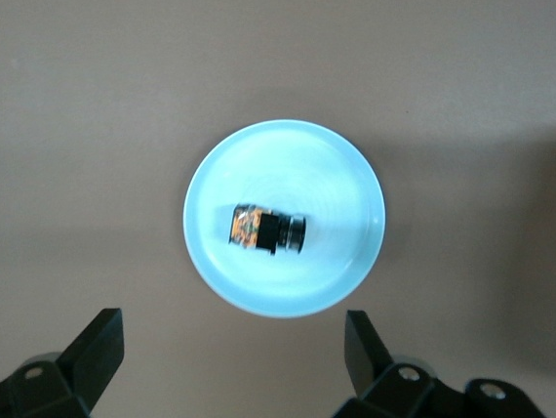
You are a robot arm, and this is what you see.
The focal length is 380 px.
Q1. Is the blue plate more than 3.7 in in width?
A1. yes

